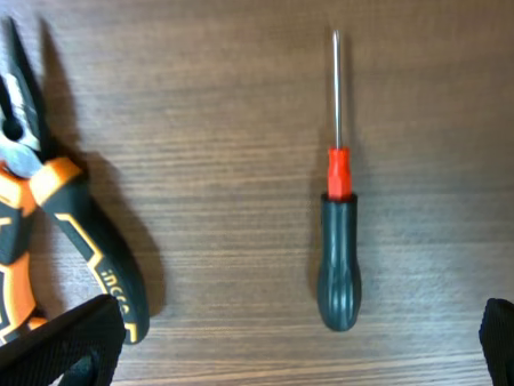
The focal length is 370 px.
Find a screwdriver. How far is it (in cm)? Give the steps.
Pixel: (340, 281)
Opposite edges: (339, 31), (339, 330)
Size in the image = 330 − 31 = 299 px
Real size ≈ 14.8 cm
Distance from the camera = focal length × real size / size in the image = 370 × 14.8 / 299 = 18.3 cm
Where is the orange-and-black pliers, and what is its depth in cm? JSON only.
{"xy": [35, 179], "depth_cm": 16.2}
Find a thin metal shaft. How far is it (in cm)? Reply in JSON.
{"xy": [335, 35], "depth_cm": 16.3}
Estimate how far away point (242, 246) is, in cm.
19.6
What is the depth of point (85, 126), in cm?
17.3
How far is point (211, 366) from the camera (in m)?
0.223
